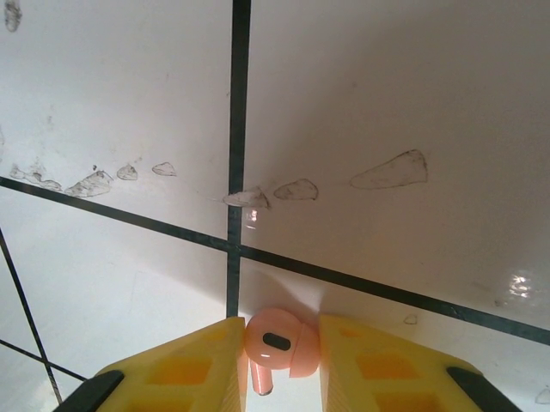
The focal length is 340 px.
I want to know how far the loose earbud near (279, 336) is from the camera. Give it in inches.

3.4 inches from the camera.

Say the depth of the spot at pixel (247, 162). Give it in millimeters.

It's roughly 79 millimeters from the lens.

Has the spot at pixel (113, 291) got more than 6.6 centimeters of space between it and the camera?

yes

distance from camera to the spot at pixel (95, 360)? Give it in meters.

The spot at pixel (95, 360) sits about 0.147 meters away.

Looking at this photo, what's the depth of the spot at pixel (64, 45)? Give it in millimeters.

That's 83 millimeters.

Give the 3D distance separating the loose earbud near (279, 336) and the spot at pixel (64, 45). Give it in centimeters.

I get 9.0 centimeters.

